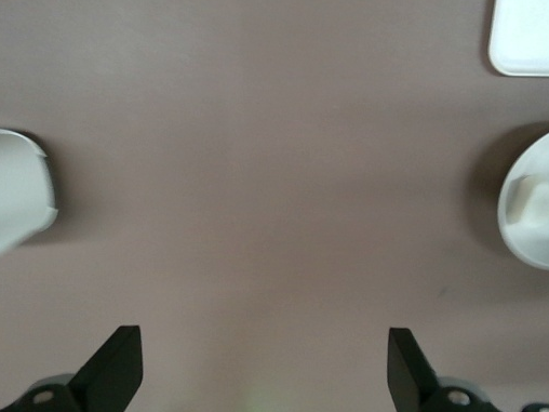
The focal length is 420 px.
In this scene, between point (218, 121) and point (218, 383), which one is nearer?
point (218, 121)

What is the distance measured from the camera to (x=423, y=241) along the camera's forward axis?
582 millimetres

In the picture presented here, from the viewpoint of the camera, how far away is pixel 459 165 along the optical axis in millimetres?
548

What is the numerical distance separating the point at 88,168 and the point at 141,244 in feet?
0.408

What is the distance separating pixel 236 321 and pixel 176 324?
8.8cm

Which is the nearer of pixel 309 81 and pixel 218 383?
pixel 309 81

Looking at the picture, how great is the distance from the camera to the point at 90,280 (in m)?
0.609

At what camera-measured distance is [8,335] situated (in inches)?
25.16

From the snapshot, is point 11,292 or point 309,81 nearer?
point 309,81

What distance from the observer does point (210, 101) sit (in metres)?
0.528

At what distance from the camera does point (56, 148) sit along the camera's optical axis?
1.806 feet

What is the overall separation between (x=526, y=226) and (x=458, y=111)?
19.1 cm

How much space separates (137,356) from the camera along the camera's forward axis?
15.5cm

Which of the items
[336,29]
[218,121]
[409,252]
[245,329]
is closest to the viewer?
[336,29]

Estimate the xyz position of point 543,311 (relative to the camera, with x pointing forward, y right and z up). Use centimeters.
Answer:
(61.5, 40.4, -16.0)

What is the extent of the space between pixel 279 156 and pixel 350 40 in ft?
0.552

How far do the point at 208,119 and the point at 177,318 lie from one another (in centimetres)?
29.5

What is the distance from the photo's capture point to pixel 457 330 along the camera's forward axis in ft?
2.054

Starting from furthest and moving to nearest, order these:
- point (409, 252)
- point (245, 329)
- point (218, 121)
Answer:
point (245, 329)
point (409, 252)
point (218, 121)

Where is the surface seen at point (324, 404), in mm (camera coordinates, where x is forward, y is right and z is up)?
(671, 80, -317)

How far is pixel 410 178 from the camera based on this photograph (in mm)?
554

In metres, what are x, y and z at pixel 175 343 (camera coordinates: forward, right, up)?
(0.639, -0.148, -0.206)

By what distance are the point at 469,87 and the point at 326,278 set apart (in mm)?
319
